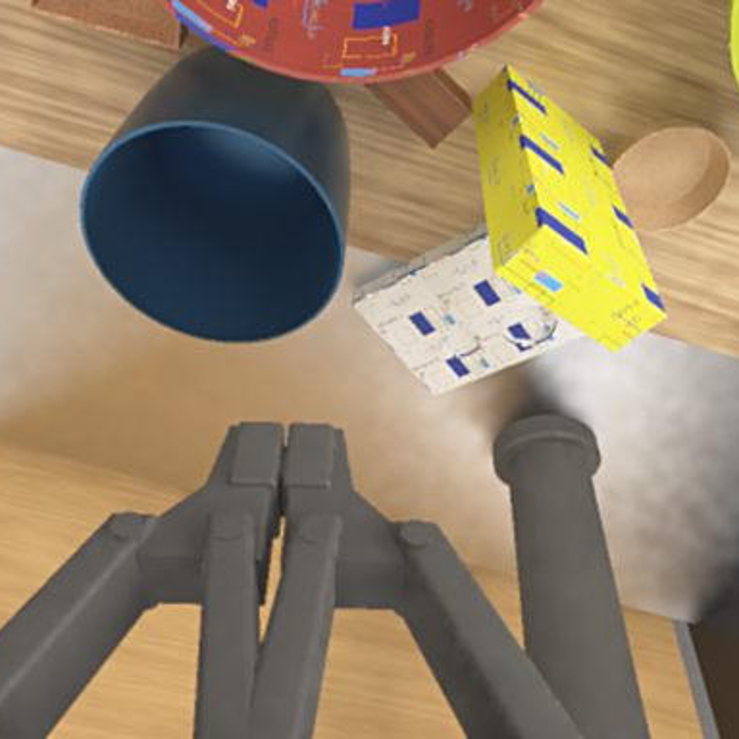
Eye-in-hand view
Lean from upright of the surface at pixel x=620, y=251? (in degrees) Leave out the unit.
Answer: 0
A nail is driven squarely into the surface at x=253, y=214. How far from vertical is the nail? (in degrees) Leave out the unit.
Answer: 0
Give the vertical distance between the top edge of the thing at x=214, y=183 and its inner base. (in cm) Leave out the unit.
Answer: 10
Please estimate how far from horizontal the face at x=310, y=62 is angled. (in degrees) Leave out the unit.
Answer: 87
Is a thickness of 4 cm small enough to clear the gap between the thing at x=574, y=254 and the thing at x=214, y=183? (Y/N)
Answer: Y
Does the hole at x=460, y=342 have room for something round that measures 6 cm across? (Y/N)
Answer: N
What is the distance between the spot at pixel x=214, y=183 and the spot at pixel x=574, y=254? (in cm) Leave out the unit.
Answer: 25
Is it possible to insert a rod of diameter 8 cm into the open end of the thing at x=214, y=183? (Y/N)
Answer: Y
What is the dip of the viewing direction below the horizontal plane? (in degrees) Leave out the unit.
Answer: 44
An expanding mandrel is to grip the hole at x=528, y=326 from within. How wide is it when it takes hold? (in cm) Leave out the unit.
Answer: 4
